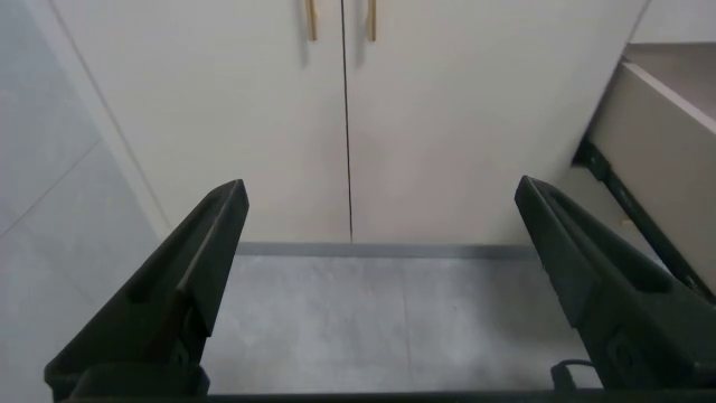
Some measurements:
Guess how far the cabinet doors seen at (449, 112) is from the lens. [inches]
24.6 in.
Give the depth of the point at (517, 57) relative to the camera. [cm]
Around 55.6 cm.
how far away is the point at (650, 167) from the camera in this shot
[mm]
The depth is 518 mm.
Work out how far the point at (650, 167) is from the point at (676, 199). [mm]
Straight line: 63 mm.
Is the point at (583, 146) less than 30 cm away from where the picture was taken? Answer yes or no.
No.
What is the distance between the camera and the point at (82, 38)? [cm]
Depth: 54.4 cm.
